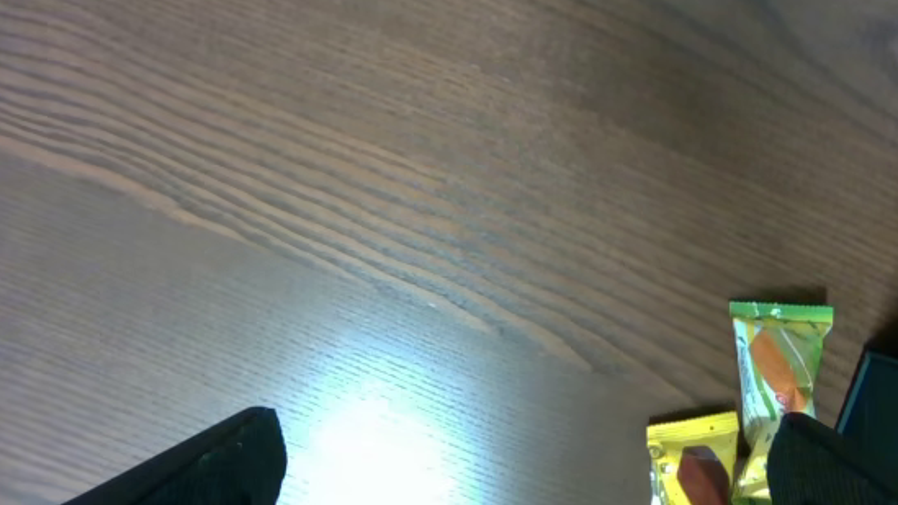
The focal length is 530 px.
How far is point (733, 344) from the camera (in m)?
0.323
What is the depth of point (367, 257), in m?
0.316
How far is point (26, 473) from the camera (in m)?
0.315
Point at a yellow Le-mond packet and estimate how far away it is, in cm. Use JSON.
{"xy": [691, 445], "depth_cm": 31.0}
